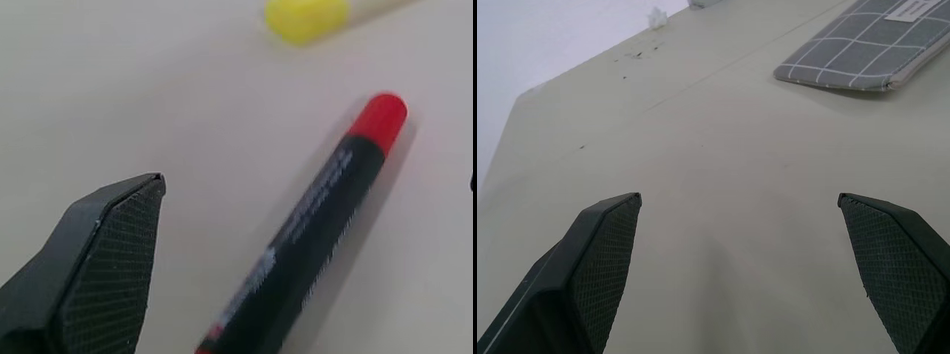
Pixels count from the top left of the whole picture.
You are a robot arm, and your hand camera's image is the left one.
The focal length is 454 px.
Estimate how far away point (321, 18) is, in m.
0.214
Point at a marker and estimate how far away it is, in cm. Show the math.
Location: (305, 248)
Edge pixels: (279, 230), (328, 263)
Size in the image = √((328 - 279)² + (263 - 230)²) = 59 px
Actual size ≈ 1.7 cm
Depth = focal length · actual size / size in the image = 454 · 1.7 / 59 = 13.1 cm
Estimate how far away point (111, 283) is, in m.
0.071
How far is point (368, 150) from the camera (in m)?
0.156
